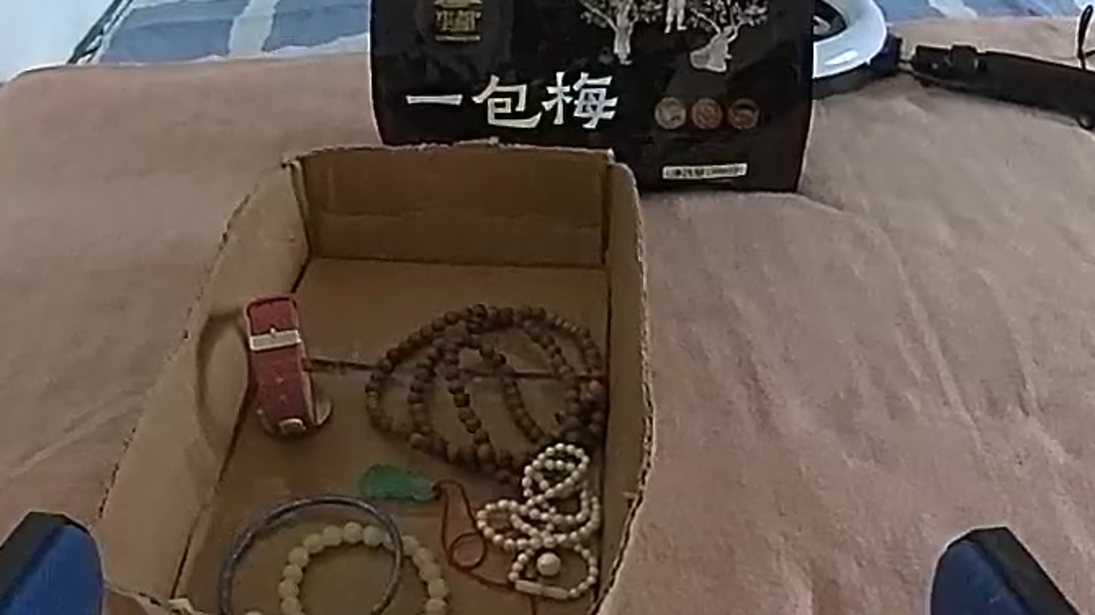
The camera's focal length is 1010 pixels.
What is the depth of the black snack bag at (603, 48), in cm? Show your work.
Actual span ≈ 23.4 cm
Endpoints: (371, 40), (811, 56)
Span in the image = √((811 - 371)² + (56 - 40)²) = 440 px
Depth = focal length × actual span / span in the image = 1010 × 23.4 / 440 = 53.7 cm
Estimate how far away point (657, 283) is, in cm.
49.0
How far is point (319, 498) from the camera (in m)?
0.38
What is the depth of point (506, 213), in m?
0.49
